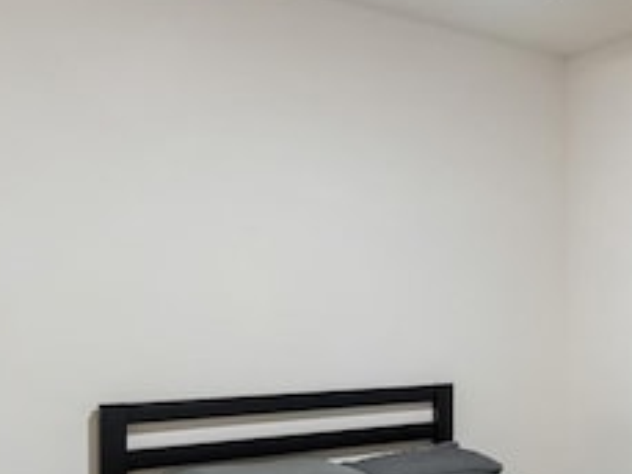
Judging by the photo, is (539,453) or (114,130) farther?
(539,453)

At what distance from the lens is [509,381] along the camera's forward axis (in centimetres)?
393

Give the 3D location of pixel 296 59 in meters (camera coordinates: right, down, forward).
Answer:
(-0.05, -0.72, 3.65)

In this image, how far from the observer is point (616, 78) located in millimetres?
3877

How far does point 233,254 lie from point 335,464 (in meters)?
0.91

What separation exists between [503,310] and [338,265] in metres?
0.88

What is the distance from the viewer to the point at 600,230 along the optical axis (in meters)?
3.92

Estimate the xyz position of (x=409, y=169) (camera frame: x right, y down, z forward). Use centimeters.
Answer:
(43, -30, 382)

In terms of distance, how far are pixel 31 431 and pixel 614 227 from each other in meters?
2.53

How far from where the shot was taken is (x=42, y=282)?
10.5 feet

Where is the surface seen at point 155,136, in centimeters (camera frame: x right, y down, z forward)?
(-54, -36, 339)

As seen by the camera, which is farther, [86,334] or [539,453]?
[539,453]

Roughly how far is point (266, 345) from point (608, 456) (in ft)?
5.55

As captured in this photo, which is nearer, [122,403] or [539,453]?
[122,403]

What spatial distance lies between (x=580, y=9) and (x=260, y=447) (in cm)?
226

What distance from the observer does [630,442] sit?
363cm

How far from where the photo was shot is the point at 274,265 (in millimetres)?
3534

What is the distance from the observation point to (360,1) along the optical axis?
12.2 feet

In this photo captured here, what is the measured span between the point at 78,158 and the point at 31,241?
1.08ft

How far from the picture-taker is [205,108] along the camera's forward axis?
347 centimetres

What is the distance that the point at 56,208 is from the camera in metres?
3.23
